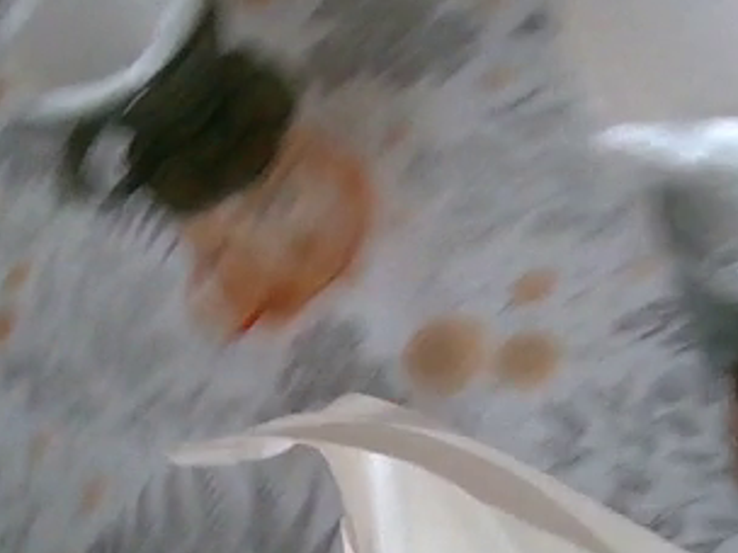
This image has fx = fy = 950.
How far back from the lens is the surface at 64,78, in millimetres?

It's 407 millimetres away.

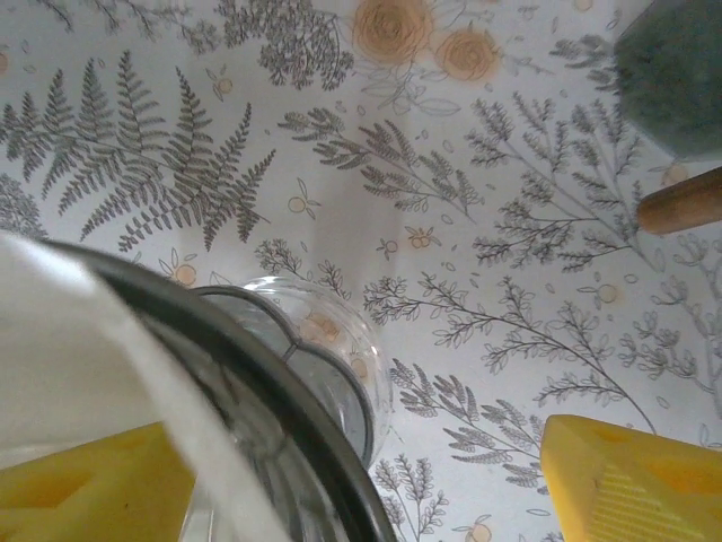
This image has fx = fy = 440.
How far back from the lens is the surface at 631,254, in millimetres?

It's 216 millimetres away.

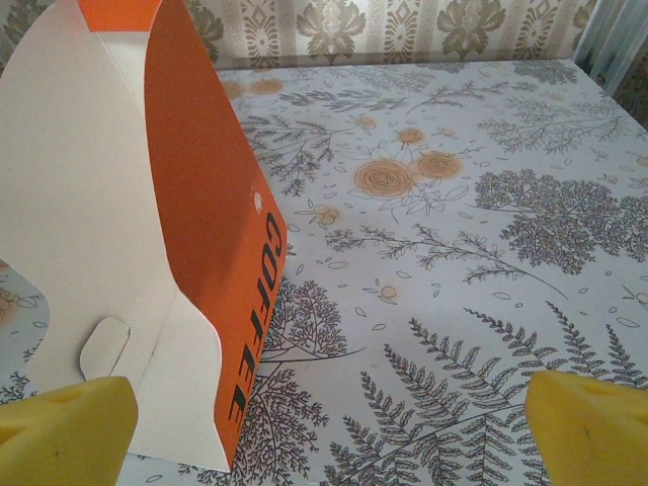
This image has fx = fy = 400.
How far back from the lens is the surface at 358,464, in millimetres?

It's 155 millimetres away.

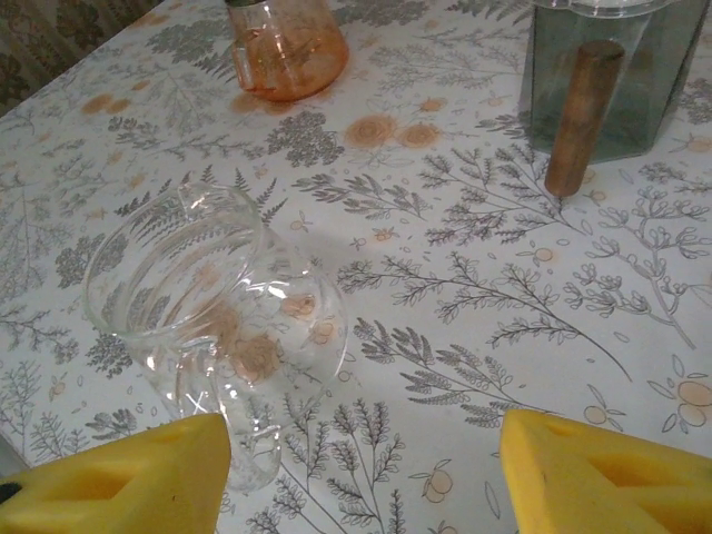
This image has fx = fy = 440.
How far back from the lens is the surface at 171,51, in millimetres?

It's 540 millimetres away.

